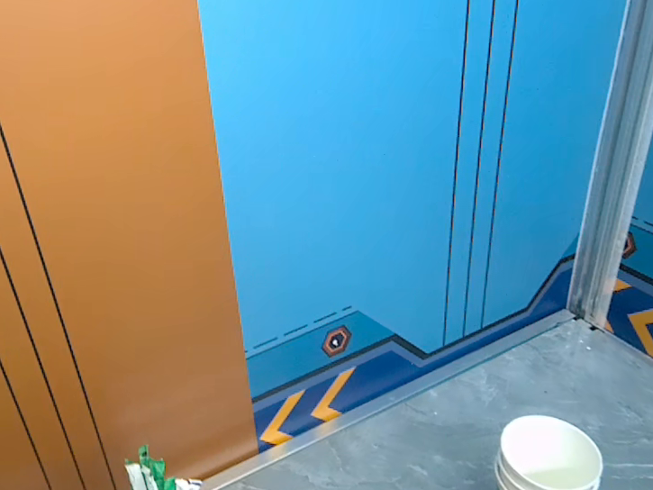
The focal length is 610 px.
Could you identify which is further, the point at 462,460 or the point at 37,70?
the point at 462,460

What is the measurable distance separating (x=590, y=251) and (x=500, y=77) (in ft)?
1.198

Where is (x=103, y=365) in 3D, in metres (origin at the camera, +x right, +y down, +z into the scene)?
(-0.256, 0.128, 0.648)

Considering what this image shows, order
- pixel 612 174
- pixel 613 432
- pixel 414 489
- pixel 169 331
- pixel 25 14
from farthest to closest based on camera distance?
pixel 612 174, pixel 613 432, pixel 414 489, pixel 169 331, pixel 25 14

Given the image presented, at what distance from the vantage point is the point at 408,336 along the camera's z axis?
92.2 centimetres

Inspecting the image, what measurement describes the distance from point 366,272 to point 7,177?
467 millimetres

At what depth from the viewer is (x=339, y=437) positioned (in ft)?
2.783

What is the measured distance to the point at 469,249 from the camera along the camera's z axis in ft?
3.004

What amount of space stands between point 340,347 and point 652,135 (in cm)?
50.1

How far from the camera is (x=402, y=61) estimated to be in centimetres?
71.7

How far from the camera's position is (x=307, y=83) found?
0.658 metres

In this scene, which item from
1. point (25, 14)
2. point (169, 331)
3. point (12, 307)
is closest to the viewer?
point (25, 14)

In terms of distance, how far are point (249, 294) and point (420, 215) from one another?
0.826 ft

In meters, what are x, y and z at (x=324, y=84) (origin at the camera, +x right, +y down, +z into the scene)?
(-0.009, -0.161, 0.670)

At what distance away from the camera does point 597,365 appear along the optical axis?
963mm

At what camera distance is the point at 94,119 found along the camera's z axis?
537 mm

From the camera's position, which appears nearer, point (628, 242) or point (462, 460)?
point (462, 460)

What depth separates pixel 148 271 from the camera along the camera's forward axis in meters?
0.633

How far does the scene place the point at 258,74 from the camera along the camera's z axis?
2.038 ft

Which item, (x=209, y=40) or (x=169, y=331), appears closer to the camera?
(x=209, y=40)

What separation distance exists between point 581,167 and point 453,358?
0.317 m

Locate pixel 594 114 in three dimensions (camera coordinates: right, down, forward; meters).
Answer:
(0.353, -0.166, 0.939)

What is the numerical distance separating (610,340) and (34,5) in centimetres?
90.1
